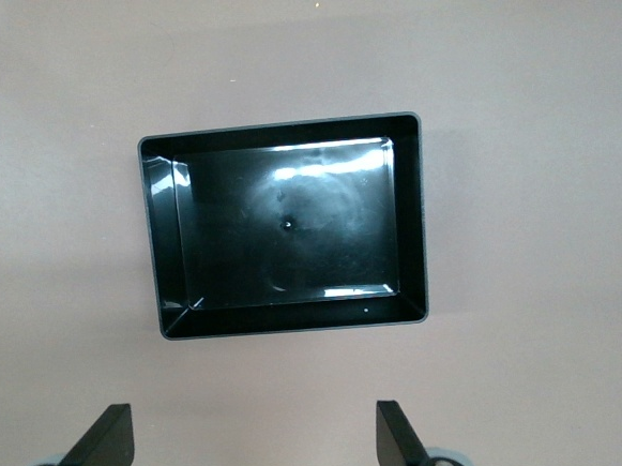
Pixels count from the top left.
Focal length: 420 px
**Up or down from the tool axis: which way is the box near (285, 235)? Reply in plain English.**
To aim directly at the box near (285, 235), the end effector must shift, in its own frame, up.

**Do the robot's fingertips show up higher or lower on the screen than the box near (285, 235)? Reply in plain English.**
The robot's fingertips are lower in the picture.

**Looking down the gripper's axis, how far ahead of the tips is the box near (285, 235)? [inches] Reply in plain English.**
Moving straight along its axis, the tool tip reaches the level of the box near (285, 235) after 16.8 in.

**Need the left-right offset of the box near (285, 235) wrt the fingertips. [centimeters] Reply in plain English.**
The left/right displacement of the box near (285, 235) relative to the tool tip is 1.9 cm right.

